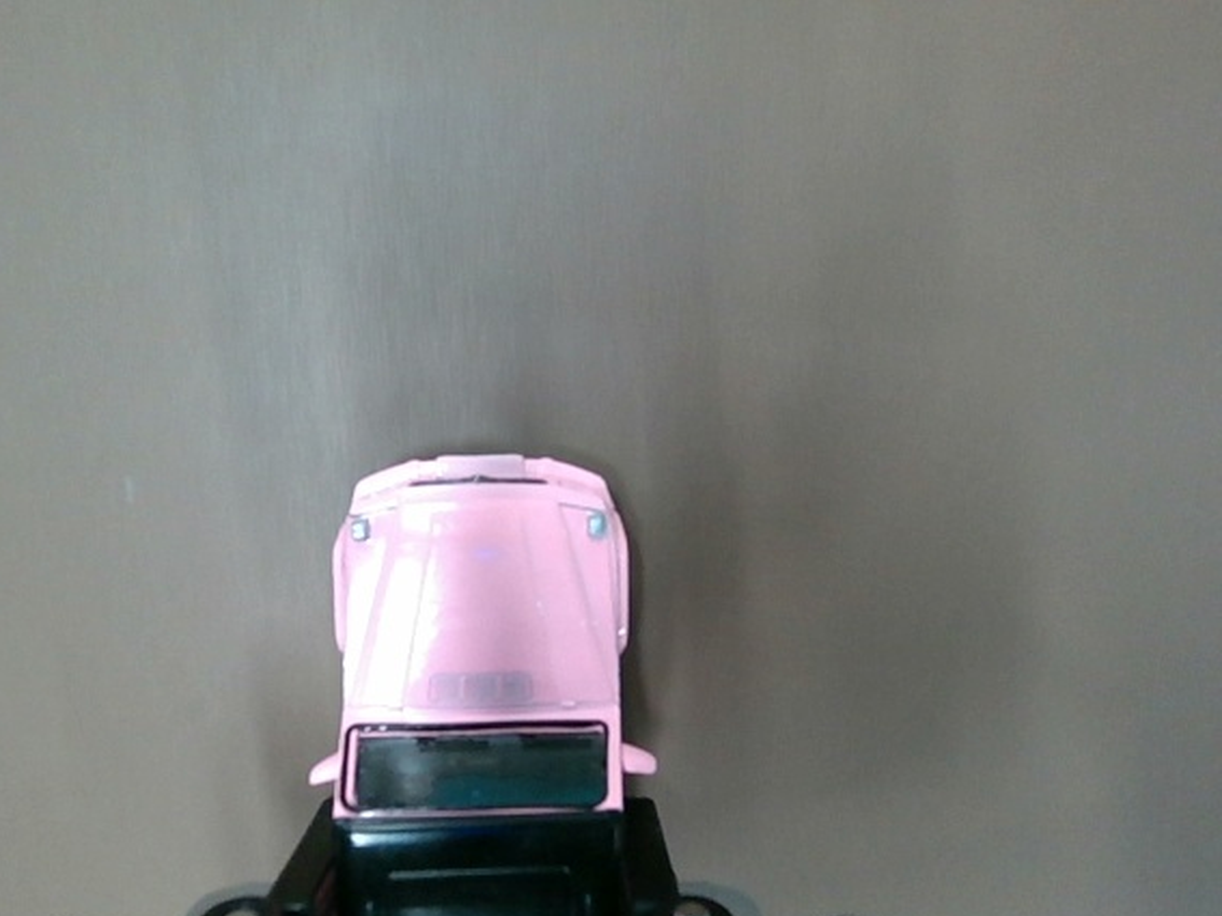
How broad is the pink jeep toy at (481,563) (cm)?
4.9 cm
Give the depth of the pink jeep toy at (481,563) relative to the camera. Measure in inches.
5.4 in
